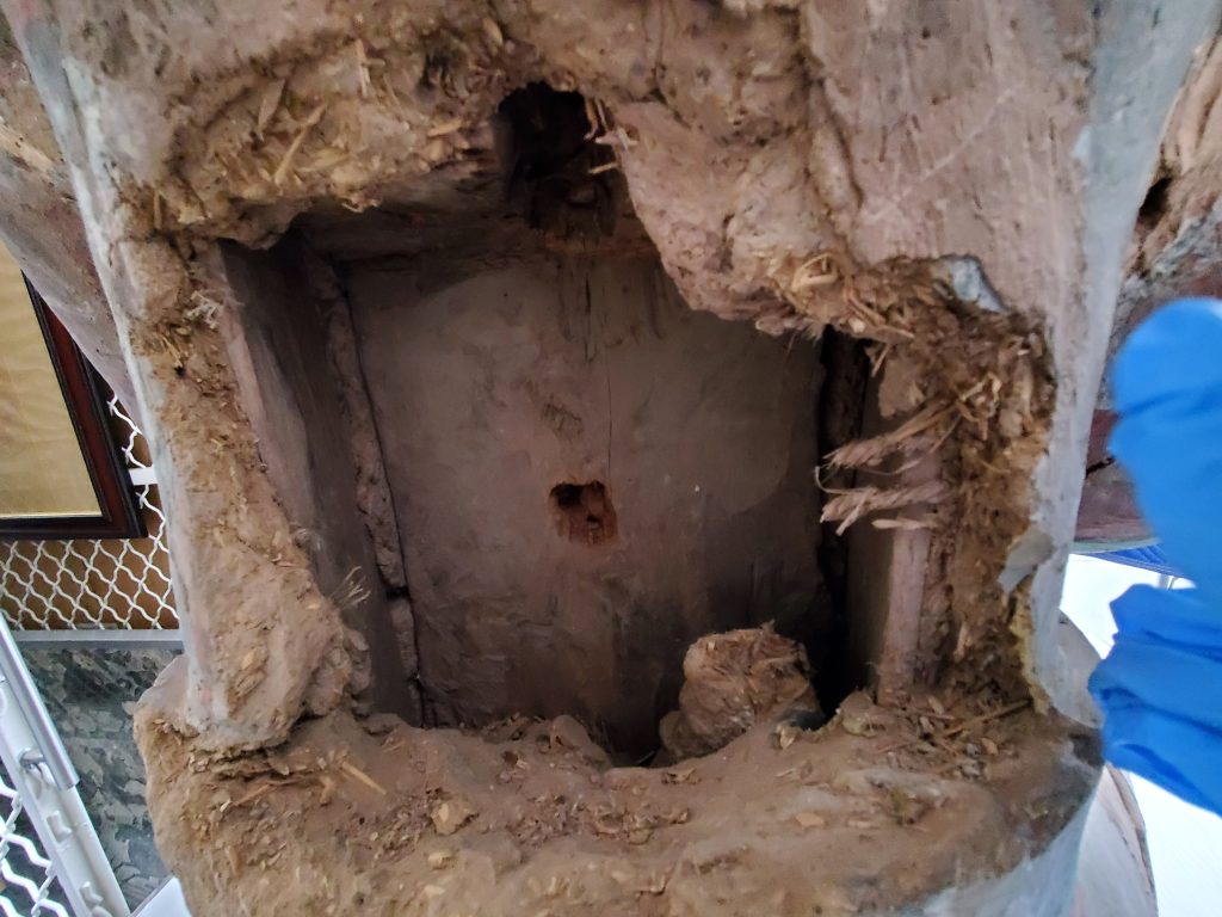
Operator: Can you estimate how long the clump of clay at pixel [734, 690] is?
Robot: Around 5.5cm
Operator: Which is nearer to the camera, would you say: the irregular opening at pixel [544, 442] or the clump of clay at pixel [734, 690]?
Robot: The clump of clay
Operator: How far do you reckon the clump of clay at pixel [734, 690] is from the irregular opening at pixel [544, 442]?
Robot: Around 11.6cm
